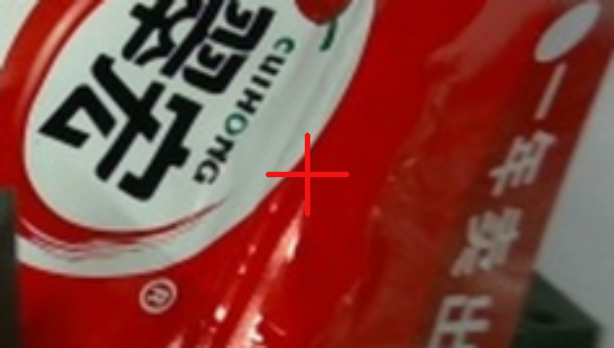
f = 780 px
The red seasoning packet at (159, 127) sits 5.1 in from the camera.
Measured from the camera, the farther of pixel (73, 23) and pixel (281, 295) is pixel (73, 23).
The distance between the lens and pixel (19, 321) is 3.7 in.
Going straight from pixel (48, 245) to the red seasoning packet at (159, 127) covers 1.1 in.
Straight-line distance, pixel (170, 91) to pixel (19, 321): 2.1 in.
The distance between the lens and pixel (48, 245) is 4.7 in.
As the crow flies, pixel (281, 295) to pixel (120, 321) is 1.2 in.
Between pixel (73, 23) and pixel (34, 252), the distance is 1.7 in.
